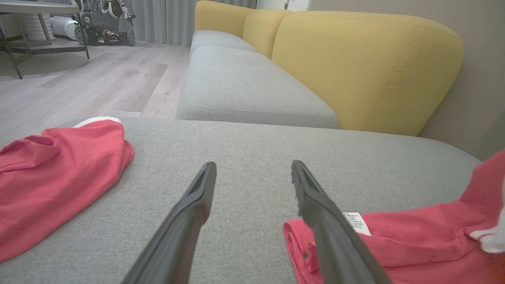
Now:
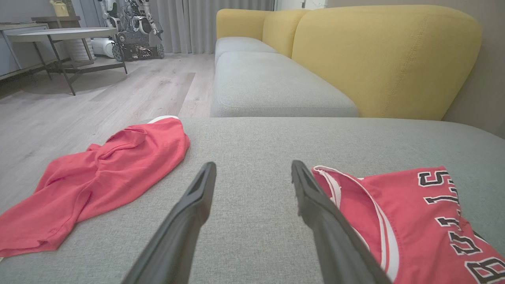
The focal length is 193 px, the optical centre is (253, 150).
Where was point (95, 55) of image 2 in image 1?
[55, 35]
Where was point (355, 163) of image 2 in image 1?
[343, 192]
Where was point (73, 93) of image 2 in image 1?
[20, 76]
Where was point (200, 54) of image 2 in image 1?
[175, 45]
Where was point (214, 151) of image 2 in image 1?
[164, 170]
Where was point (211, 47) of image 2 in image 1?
[188, 39]
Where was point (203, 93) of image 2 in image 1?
[175, 87]
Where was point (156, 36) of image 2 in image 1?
[127, 21]
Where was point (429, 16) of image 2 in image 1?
[417, 28]
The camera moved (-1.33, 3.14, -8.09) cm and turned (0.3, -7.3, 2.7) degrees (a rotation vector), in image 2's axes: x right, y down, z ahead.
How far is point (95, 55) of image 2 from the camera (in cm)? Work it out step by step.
Same point in image 1: (55, 35)
Lens distortion: too large to triangulate
Depth by eye: about 280.5 cm
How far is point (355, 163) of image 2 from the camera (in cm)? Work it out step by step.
Same point in image 1: (343, 192)
Lens distortion: small
With the camera's turn undone = (343, 192) rotated by (-0.3, 7.3, -2.7) degrees = (377, 191)
Disparity in y = 191 - 163 = 28 px
Pixels from centre = 191 - 150 = 41 px
Depth = (focal length * move down - pixels from centre * move ahead) / disparity = (193 * 3.14 - 41 * (-8.09)) / 28 = (606.02 - (-331.69)) / 28 = 937.71 / 28 = 33.5 cm
